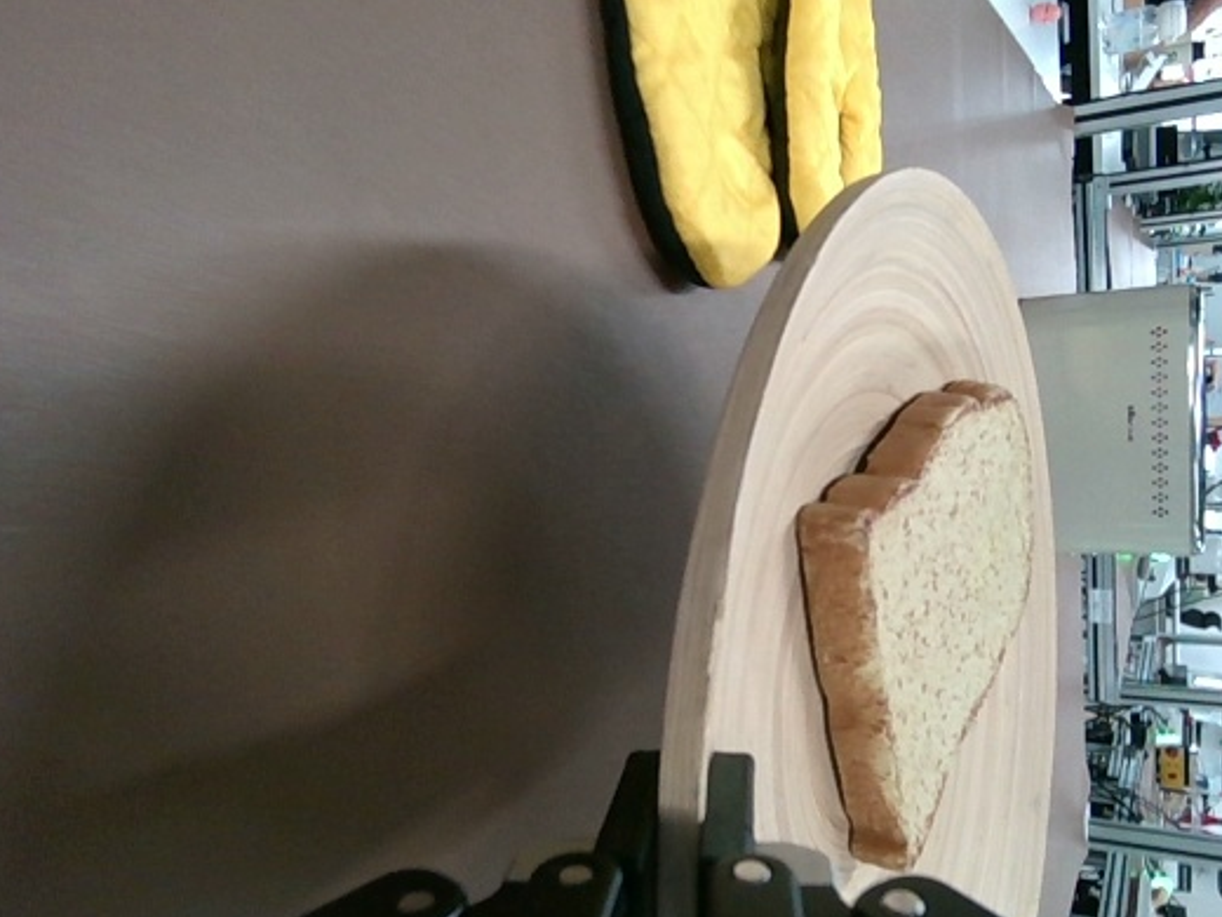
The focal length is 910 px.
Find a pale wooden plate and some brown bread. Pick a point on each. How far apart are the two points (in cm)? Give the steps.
Pale wooden plate: at (854, 320), depth ~ 21.9 cm
Brown bread: at (936, 581), depth ~ 23.9 cm
Offset across the image ~ 6.9 cm
Depth offset = 23.9 - 21.9 = 2.0 cm
Distance = sqrt(offset across the image**2 + depth offset**2) = sqrt(6.9**2 + 2.0**2) = 7.2 cm
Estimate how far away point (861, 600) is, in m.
0.207
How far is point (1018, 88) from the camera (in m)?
0.999
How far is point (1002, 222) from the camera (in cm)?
91.1
